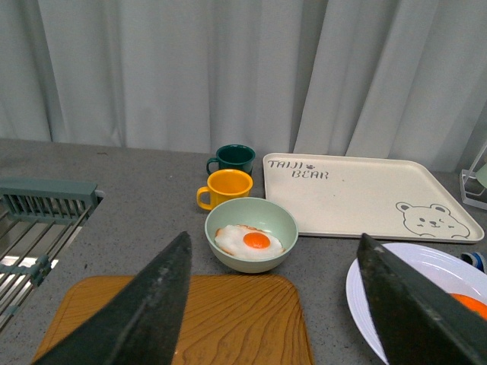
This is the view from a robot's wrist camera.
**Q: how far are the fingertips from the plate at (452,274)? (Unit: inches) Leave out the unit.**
17.4

